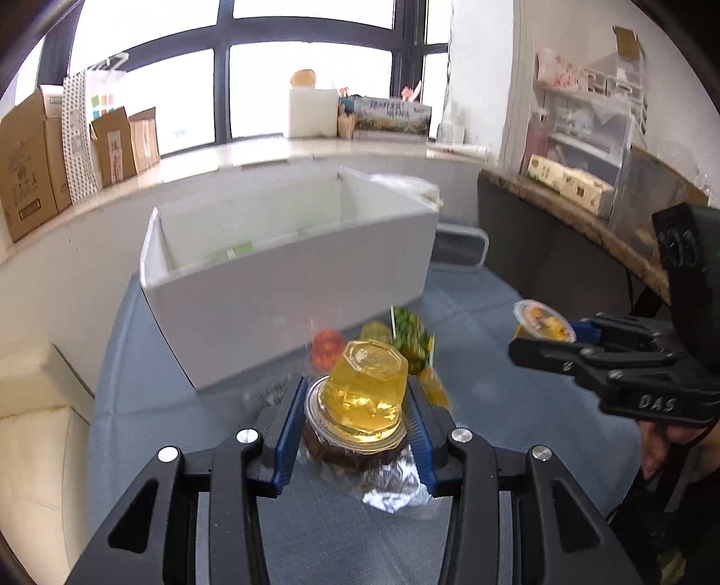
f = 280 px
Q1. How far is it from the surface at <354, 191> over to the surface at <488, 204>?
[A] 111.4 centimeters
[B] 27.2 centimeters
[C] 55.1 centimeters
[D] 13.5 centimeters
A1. C

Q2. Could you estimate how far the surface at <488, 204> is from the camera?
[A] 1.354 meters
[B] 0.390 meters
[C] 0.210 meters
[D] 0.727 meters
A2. D

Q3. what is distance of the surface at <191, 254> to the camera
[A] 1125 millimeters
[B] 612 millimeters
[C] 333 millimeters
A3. C

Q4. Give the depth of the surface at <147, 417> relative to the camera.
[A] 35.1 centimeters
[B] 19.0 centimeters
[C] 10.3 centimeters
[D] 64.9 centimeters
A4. B

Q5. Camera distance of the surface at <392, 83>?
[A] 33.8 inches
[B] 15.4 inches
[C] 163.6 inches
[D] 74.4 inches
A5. A

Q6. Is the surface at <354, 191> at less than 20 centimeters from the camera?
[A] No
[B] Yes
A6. A

